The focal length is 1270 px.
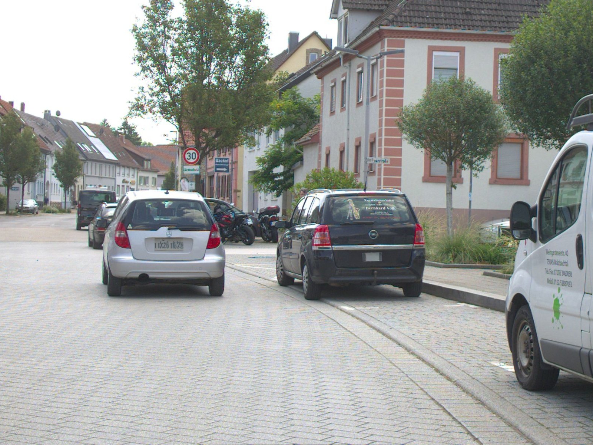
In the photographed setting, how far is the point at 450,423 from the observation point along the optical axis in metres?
8.55

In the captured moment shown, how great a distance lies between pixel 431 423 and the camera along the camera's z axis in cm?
862

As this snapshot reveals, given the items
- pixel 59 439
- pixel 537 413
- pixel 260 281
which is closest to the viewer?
pixel 59 439

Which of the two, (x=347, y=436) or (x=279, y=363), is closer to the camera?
(x=347, y=436)

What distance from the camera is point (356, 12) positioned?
49.9m

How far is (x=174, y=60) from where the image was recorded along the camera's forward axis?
43759 millimetres

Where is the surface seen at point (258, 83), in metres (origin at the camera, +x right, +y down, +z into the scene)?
(-1.31, -4.79, 44.01)

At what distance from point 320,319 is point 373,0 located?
35.2 metres

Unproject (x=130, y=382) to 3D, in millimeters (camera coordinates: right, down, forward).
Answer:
(-1365, 1306, 10421)

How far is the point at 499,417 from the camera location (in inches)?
345

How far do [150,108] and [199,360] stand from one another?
33201 mm

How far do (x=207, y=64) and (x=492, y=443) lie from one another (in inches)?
1410

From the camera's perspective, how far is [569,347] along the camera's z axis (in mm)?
8723

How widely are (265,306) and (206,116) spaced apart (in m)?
25.6

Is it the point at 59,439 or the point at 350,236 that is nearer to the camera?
the point at 59,439

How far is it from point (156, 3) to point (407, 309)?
30.3 metres

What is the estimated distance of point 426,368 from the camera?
1115 cm

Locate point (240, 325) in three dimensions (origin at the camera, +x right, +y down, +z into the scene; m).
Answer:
(-0.66, 1.21, 15.00)

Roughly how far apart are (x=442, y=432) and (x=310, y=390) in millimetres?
1903

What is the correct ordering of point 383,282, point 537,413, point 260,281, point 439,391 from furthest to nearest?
point 260,281 > point 383,282 > point 439,391 > point 537,413

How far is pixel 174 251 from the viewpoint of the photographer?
718 inches

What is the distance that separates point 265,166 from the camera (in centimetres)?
7453

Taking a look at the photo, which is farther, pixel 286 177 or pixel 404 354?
pixel 286 177
